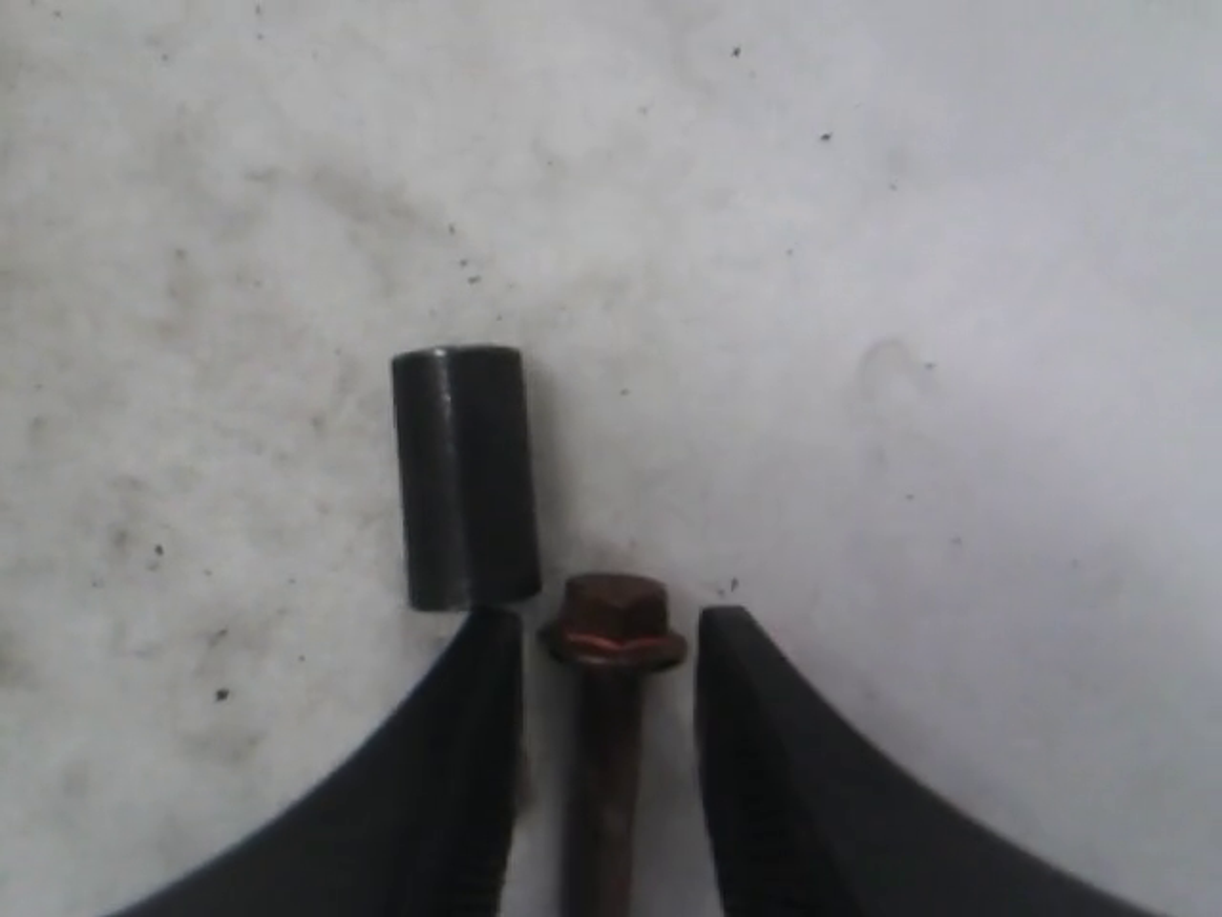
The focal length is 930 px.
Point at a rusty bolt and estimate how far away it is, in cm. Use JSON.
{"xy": [606, 784], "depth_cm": 12.9}
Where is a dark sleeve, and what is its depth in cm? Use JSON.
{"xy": [463, 480], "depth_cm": 12.0}
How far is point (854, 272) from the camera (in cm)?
14.0
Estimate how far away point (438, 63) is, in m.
0.137
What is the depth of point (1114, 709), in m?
0.140
